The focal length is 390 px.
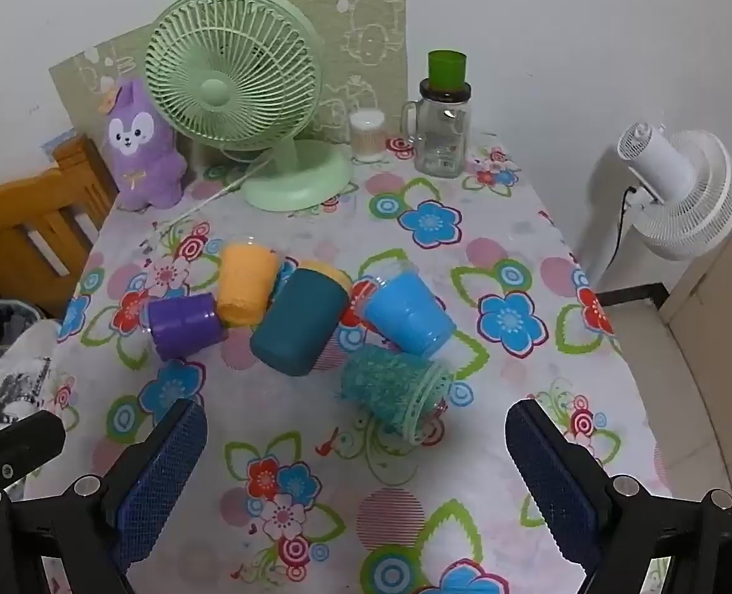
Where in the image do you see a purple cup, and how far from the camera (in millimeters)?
[183, 325], 362 millimeters

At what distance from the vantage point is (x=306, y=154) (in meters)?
0.581

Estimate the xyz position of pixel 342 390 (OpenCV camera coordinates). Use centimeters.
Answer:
(-2.3, 9.1, 36.8)

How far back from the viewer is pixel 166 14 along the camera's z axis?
0.924ft

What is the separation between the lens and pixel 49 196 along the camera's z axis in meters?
0.553

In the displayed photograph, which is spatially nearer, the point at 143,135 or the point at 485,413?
the point at 485,413

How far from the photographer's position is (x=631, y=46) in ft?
1.644

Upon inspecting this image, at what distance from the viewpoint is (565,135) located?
0.669m

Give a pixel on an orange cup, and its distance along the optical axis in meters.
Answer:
(246, 283), 0.391 meters

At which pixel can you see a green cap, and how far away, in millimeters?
(447, 70), 434 millimeters

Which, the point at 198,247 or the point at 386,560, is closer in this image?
the point at 386,560

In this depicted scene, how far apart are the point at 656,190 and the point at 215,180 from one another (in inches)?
32.01

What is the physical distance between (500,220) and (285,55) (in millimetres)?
343

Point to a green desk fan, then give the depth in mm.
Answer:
(238, 83), 337 mm

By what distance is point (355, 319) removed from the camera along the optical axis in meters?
0.418

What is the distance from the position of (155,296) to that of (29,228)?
540 mm

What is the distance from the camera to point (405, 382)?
30.0cm

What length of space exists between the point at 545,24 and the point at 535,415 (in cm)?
67.8

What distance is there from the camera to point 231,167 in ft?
2.038

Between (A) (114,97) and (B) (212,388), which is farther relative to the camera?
(A) (114,97)

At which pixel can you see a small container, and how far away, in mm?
[366,135], 559 mm

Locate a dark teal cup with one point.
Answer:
(299, 322)

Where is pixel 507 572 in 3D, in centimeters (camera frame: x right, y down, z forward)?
(12.1, 23.2, 25.2)
